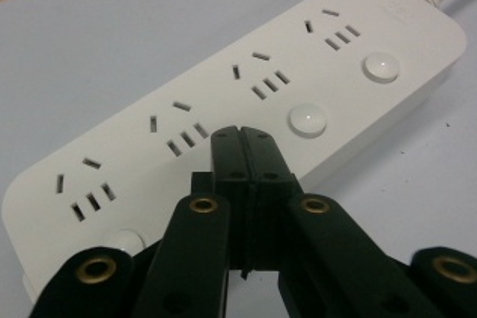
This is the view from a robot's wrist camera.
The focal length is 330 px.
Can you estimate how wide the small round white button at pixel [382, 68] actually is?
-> 1.5 cm
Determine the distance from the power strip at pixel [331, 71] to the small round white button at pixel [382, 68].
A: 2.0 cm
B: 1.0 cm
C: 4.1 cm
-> A
